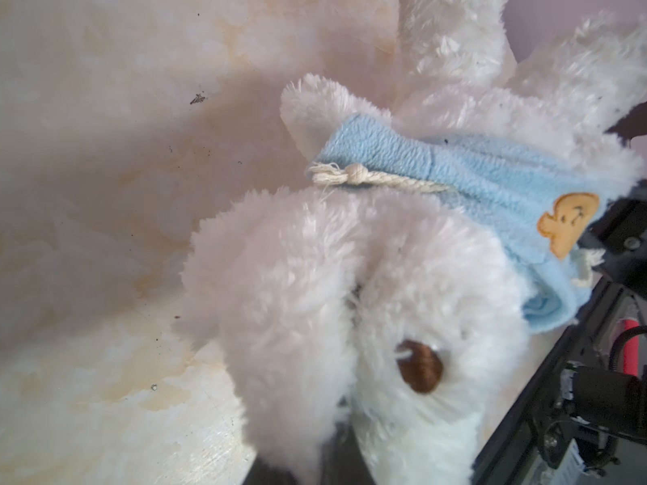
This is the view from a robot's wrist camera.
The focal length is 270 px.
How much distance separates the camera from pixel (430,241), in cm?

6.9 cm

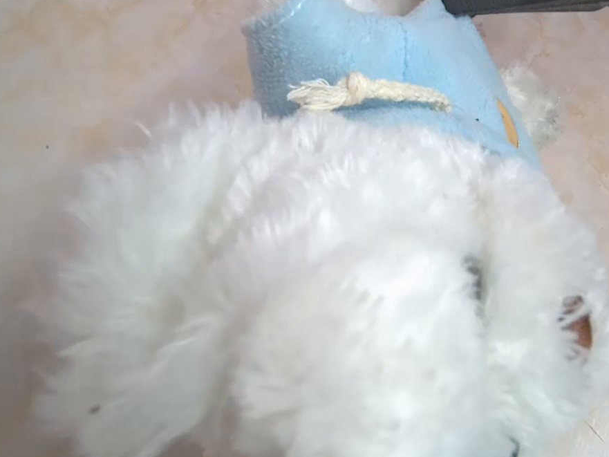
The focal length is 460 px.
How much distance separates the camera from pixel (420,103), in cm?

14.5 cm

